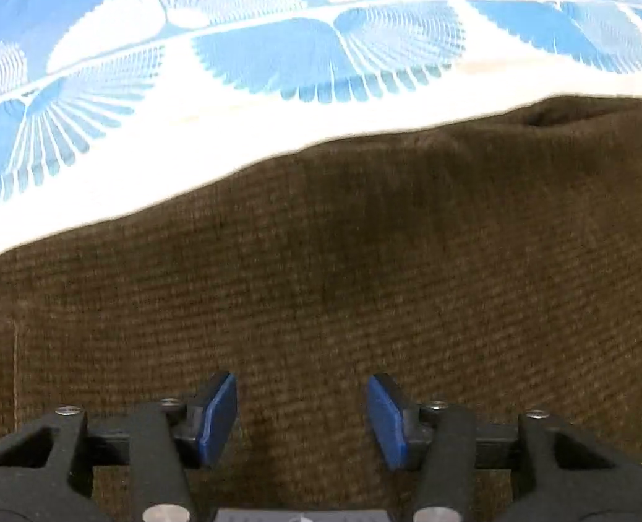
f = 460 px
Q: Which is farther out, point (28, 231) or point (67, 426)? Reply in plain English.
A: Of point (28, 231) and point (67, 426), the one sitting further away is point (28, 231).
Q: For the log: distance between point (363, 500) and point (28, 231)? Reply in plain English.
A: The actual distance between point (363, 500) and point (28, 231) is close to 27.7 centimeters.
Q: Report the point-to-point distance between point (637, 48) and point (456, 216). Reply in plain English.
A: The segment joining point (637, 48) and point (456, 216) has a length of 42.8 centimeters.
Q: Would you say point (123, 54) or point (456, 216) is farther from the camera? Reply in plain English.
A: Seen from the camera, of point (123, 54) and point (456, 216) the further one is point (123, 54).
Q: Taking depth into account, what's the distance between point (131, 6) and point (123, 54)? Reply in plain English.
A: A string stretched from point (131, 6) to point (123, 54) would measure 11.1 centimeters.
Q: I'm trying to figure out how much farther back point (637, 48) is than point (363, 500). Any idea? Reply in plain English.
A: The extra depth of point (637, 48) over point (363, 500) is 23.8 centimeters.
